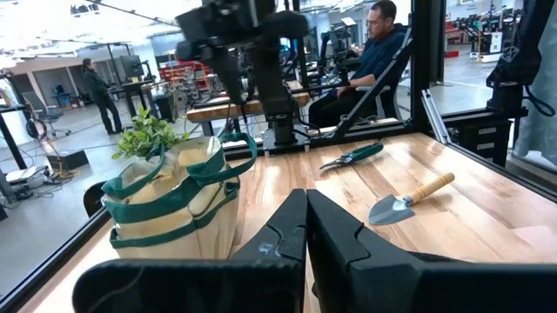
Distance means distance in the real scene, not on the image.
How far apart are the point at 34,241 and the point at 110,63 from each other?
2992 millimetres

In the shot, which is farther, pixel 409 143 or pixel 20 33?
pixel 20 33

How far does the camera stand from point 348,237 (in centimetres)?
6.8

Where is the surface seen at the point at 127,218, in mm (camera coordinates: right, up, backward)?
(-148, -58, -270)

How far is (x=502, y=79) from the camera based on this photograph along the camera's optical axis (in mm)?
782

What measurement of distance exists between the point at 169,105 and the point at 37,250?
2.417 meters

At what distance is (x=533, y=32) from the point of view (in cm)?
70.9

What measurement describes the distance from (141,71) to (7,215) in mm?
2489

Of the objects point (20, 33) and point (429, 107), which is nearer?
point (429, 107)

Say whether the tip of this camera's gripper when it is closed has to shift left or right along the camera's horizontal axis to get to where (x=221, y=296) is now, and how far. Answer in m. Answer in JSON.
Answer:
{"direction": "left", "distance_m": 0.018}

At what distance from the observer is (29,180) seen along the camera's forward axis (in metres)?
3.303

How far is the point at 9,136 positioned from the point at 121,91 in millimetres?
1393

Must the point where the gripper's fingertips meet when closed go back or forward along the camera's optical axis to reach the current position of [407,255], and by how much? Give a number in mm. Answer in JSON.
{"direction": "back", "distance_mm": 49}

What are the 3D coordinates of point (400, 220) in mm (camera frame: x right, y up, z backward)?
(185, -95, -432)

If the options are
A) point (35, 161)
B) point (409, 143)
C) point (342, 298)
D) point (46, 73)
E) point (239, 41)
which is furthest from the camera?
point (46, 73)

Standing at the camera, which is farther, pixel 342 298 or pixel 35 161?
pixel 35 161

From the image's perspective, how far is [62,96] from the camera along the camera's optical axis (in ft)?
14.387

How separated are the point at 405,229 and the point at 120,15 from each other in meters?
4.931

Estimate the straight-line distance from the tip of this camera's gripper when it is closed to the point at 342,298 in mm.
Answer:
47

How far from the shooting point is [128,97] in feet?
13.562

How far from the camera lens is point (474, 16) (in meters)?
3.894

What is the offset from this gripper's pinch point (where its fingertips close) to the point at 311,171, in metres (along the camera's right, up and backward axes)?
(0.060, -0.011, -0.541)

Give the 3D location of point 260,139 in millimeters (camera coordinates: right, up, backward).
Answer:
(-59, 57, -839)

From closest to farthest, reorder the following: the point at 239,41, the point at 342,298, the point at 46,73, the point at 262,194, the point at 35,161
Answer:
the point at 342,298
the point at 239,41
the point at 262,194
the point at 35,161
the point at 46,73

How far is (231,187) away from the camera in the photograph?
388mm

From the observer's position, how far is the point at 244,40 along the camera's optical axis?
1.222 feet

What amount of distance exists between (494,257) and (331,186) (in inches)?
11.32
